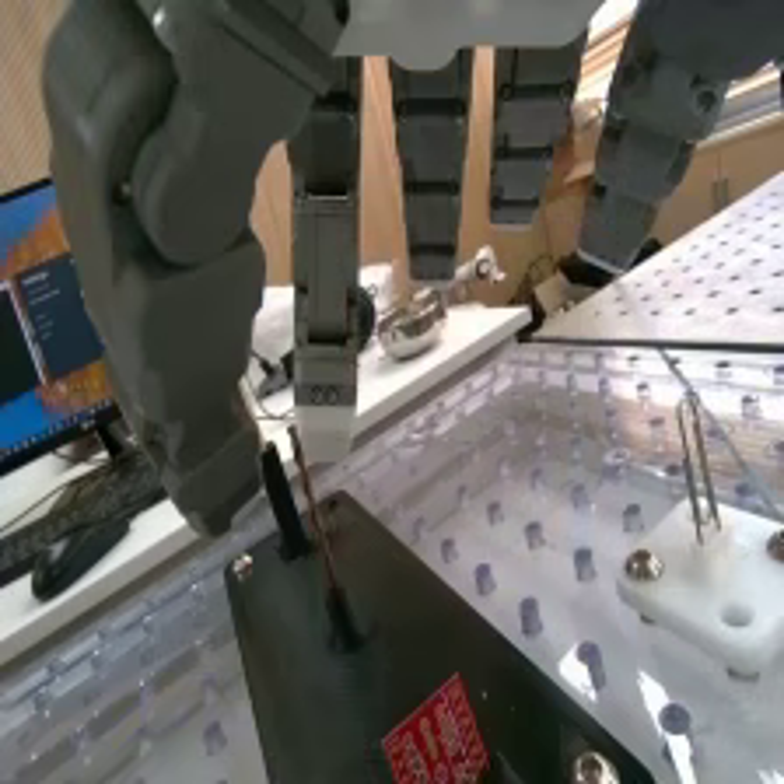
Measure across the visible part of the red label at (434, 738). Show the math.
True size ≈ 1.9 cm
Opposite edges: (388, 754), (474, 725)
Apparent size = √((474 − 388)² + (754 − 725)²) = 91 px
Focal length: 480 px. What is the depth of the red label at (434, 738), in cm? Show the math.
Depth = focal length × true size / apparent size = 480 × 1.9 / 91 = 10.0 cm
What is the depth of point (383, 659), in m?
0.144
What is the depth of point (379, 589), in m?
0.175
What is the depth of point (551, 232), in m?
3.300
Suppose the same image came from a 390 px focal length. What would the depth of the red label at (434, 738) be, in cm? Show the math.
Depth = focal length × true size / apparent size = 390 × 1.9 / 91 = 8.1 cm
